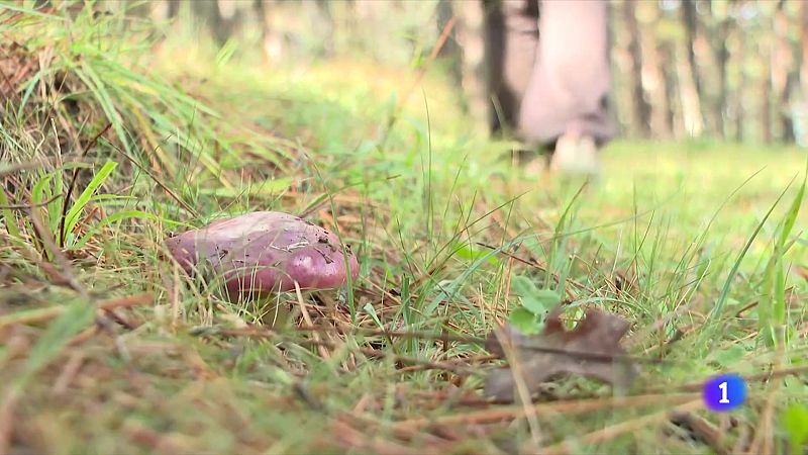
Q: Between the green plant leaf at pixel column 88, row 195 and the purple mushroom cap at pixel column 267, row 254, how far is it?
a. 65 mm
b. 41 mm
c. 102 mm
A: c. 102 mm
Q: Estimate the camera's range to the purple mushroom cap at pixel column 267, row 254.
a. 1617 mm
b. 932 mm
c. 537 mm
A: c. 537 mm
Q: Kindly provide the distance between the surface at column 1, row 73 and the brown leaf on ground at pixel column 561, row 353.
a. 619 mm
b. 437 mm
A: b. 437 mm
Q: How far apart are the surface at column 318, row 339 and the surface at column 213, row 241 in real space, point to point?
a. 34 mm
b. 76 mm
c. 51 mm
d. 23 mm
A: b. 76 mm
